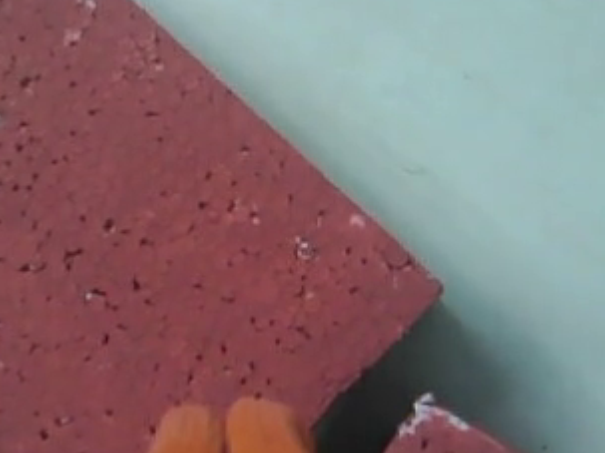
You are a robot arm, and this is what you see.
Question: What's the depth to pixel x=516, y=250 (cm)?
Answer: Approx. 24.0 cm.

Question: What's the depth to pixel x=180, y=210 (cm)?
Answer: Approx. 20.1 cm.

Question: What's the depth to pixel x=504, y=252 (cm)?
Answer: Approx. 24.0 cm.

